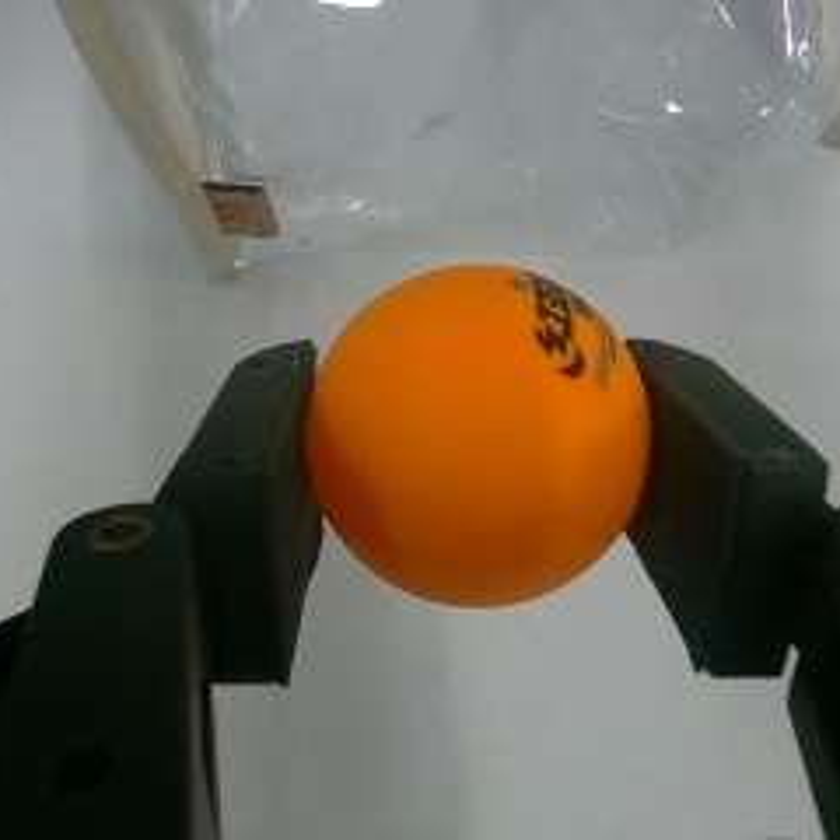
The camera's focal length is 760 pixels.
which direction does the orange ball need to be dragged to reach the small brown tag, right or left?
left

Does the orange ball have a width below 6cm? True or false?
true

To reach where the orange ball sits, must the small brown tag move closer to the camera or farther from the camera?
closer

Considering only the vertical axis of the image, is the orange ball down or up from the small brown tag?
down

